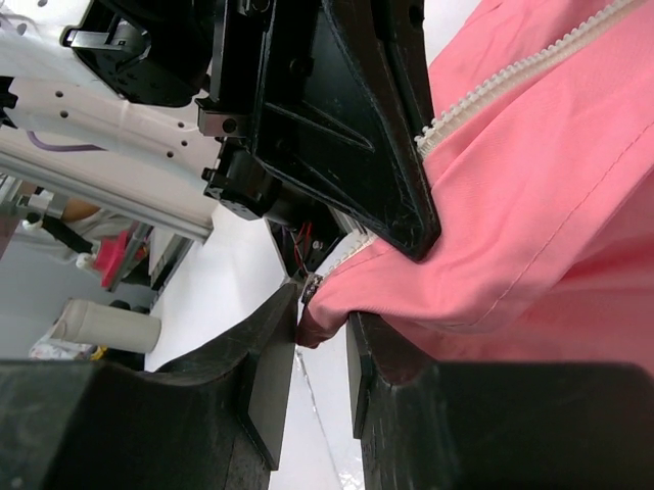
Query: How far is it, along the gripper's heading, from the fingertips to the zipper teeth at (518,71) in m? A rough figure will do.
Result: 0.04 m.
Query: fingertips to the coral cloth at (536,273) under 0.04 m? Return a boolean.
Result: False
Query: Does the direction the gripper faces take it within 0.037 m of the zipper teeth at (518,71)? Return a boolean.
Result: False
